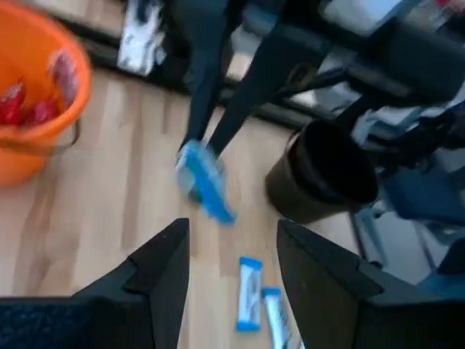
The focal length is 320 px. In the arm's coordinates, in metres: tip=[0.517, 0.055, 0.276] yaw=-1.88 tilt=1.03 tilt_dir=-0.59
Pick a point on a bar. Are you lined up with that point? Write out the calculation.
Bar: pixel (203, 179)
Going straight down, the gripper lands at: (105, 340)
Offset right in the image ≈ -0.011 m (measured parallel to the ground, though from here the point appears right of the landing spot)
Offset up in the image ≈ 0.019 m
Image right, in the arm's axes = (cos(yaw), sin(yaw)) = (cos(-1.88), sin(-1.88)) = (-0.304, -0.953)
Image up, in the arm's axes = (-sin(yaw), cos(yaw)) = (0.953, -0.304)
Move = offset right · image right + offset up · image up = -0.011 · (-0.304, -0.953) + 0.019 · (0.953, -0.304) = (0.021, 0.005) m
Target = tip + move = (0.517, 0.055) + (0.021, 0.005) = (0.538, 0.060) m
Length of the move = √(0.021² + 0.005²) = 0.022 m
Lined up (within 0.02 m)? 0.022 ≥ 0.02, so no
